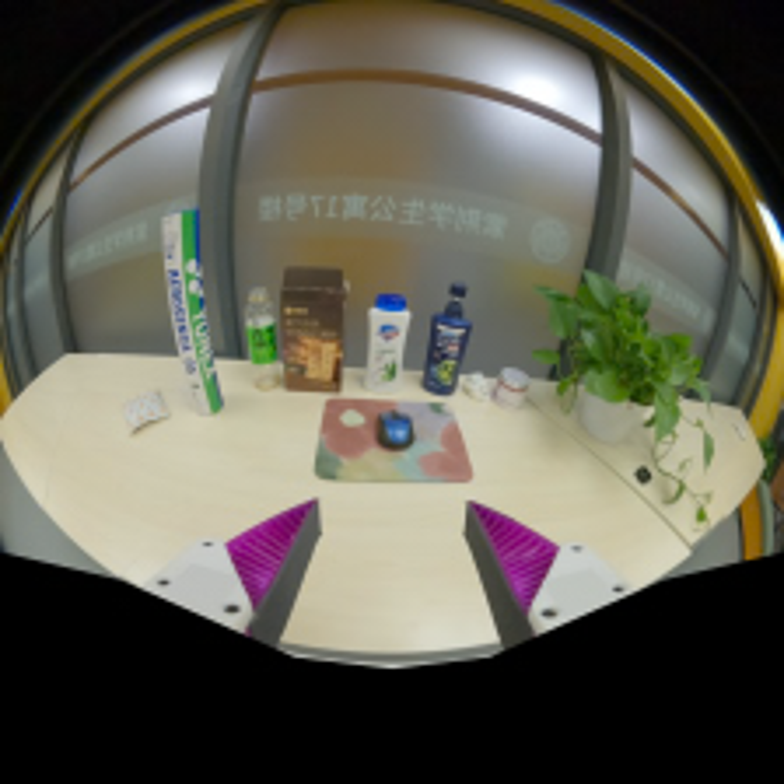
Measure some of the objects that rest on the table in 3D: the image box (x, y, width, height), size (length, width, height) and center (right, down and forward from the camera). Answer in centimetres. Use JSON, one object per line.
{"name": "small black object", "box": [378, 410, 35, 38], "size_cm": [5.7, 5.6, 4.2], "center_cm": [0.4, 7.0, 52.2]}

